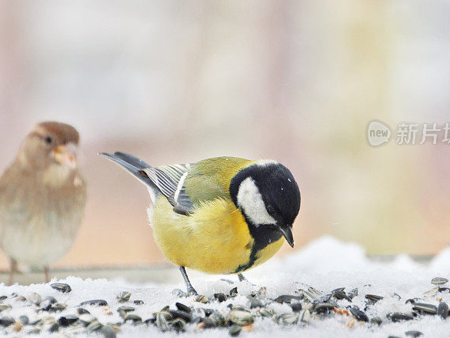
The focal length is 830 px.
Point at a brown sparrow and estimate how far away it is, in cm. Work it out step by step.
Pixel: (38, 199)
Endpoints: (11, 283), (57, 123)
Apparent size = sqrt((57 - 11)^2 + (283 - 123)^2) = 166 px
Actual size: about 9.8 cm
Depth = focal length * actual size / apparent size = 830 * 9.8 / 166 = 49.0 cm
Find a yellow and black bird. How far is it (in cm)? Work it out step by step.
Pixel: (218, 212)
Endpoints: (101, 155), (292, 222)
Apparent size = sqrt((292 - 101)^2 + (222 - 155)^2) = 202 px
Actual size: about 12.3 cm
Depth = focal length * actual size / apparent size = 830 * 12.3 / 202 = 50.5 cm
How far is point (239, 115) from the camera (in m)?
0.73
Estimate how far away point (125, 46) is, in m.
0.67
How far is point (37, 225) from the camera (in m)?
0.49
